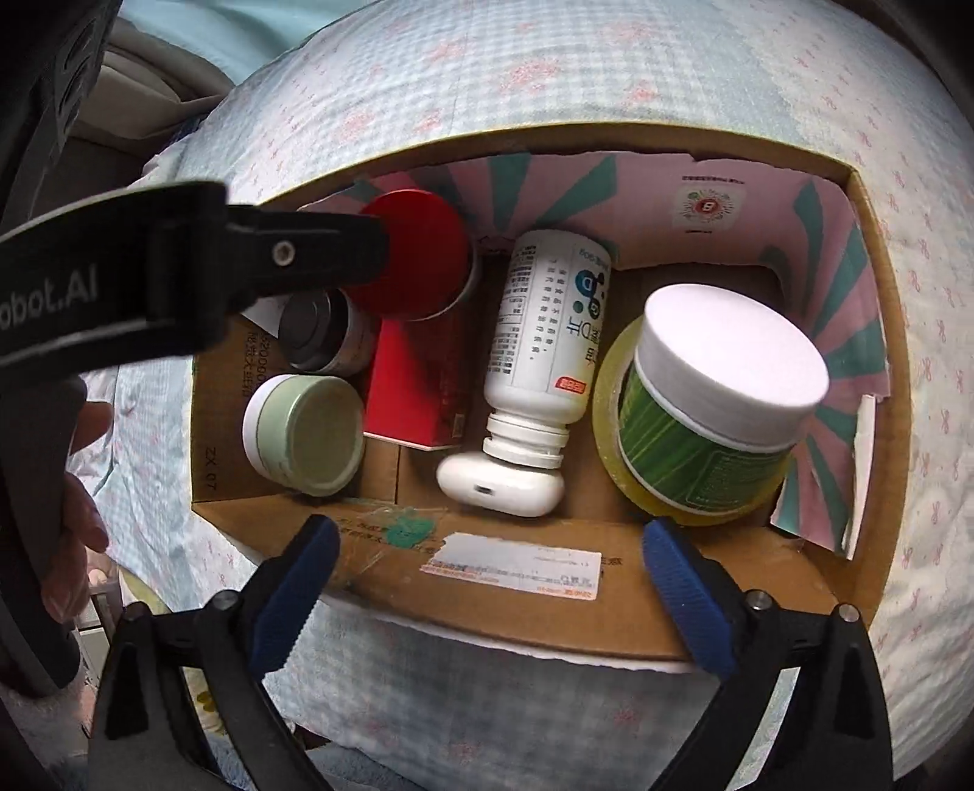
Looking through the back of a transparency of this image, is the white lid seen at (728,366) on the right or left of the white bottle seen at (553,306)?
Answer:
Left
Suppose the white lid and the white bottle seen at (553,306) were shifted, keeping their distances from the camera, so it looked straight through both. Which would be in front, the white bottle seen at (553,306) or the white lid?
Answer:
The white lid
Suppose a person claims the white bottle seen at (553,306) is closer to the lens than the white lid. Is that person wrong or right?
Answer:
Wrong
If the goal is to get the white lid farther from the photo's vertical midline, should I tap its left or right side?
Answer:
Left
